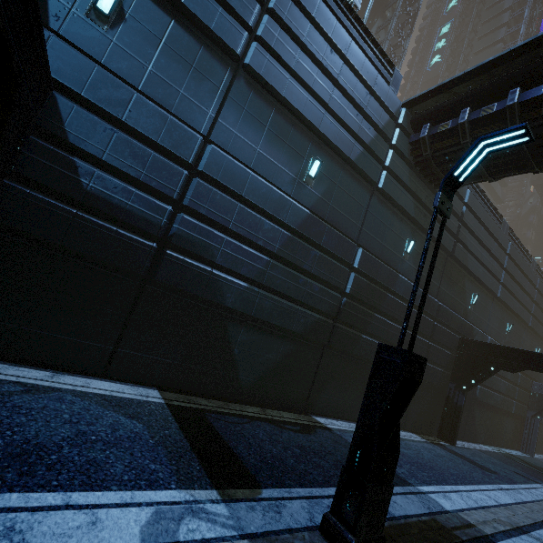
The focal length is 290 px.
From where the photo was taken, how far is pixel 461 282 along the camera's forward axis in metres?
14.7

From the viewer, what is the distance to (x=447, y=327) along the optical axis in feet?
45.9

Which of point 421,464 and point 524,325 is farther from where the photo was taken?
point 524,325

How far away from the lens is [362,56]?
9.95 meters

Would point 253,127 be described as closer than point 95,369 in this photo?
No

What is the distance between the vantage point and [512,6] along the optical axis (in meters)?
43.7

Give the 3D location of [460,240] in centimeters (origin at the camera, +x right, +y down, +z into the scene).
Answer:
(924, -149, 1408)

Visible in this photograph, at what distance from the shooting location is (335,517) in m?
3.48

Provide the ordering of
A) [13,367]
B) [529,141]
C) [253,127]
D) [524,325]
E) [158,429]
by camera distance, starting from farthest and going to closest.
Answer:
[524,325] → [253,127] → [13,367] → [158,429] → [529,141]

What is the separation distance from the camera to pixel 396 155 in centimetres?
1110

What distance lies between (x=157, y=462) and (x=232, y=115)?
7.67 meters

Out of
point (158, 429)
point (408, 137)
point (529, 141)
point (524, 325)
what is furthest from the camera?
point (524, 325)

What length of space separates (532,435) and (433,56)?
185 ft

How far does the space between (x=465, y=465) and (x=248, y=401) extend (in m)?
8.20

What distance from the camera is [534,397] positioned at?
20.0 m

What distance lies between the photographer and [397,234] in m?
11.7

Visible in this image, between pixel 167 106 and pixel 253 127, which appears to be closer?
pixel 167 106

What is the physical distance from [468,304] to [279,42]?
14.8m

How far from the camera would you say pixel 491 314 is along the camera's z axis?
1676cm

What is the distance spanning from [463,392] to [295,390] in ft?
31.4

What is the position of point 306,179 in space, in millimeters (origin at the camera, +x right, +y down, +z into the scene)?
(1108, -2837, 9077)

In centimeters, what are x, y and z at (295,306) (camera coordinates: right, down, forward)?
(72, 107, 871)

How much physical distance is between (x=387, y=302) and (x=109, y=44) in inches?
430
